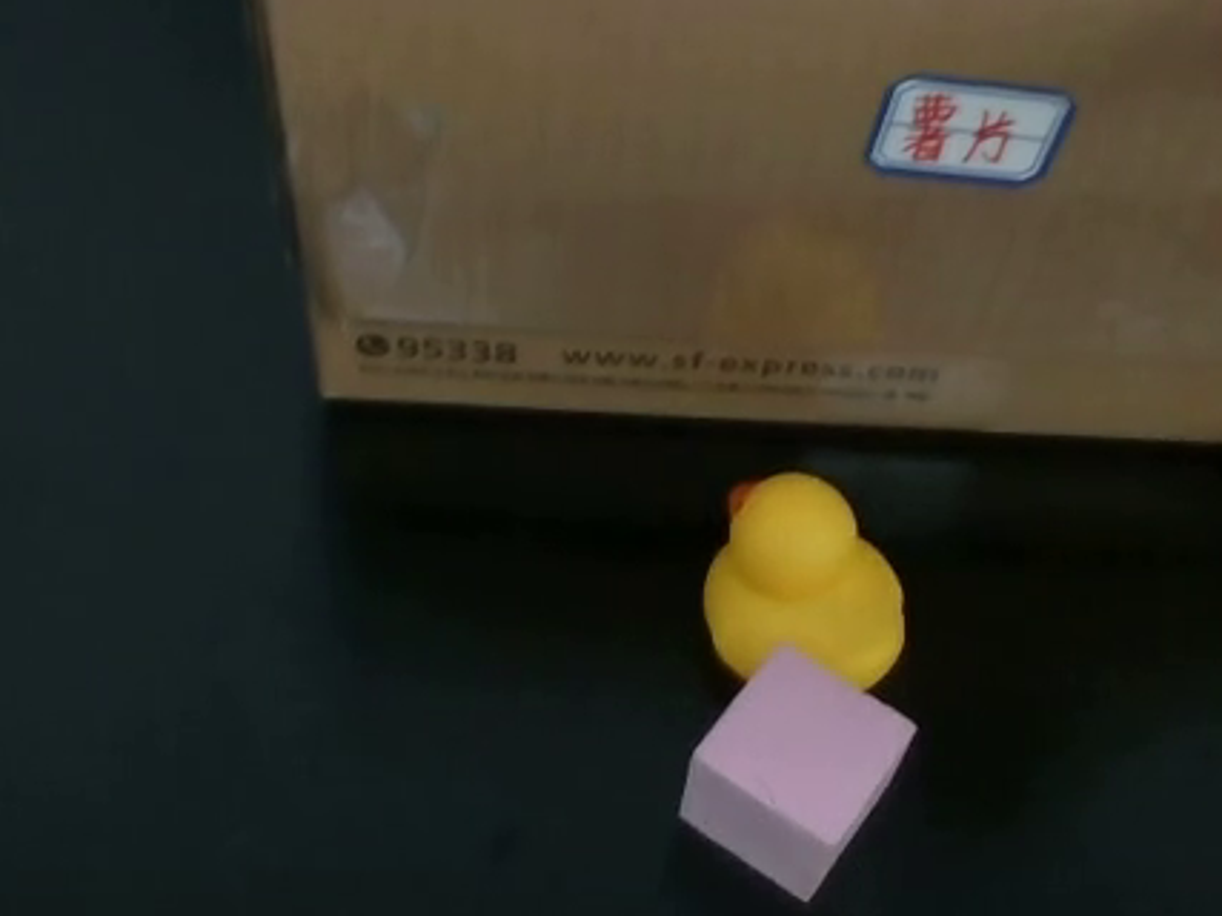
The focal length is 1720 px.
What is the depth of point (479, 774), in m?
0.411
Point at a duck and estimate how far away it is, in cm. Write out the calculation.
Position in the image: (799, 582)
Endpoints: (712, 569), (900, 587)
Size in the image = √((900 − 712)² + (587 − 569)²) = 189 px
Physical size ≈ 4.7 cm
Distance = focal length × physical size / size in the image = 1720 × 4.7 / 189 = 42.8 cm
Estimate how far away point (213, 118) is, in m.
0.515
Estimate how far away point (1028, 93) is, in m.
0.355
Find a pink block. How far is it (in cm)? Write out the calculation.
Position in the image: (794, 768)
Endpoints: (733, 855), (846, 686)
Size in the image = √((846 − 733)² + (855 − 686)²) = 203 px
Physical size ≈ 4.7 cm
Distance = focal length × physical size / size in the image = 1720 × 4.7 / 203 = 39.8 cm
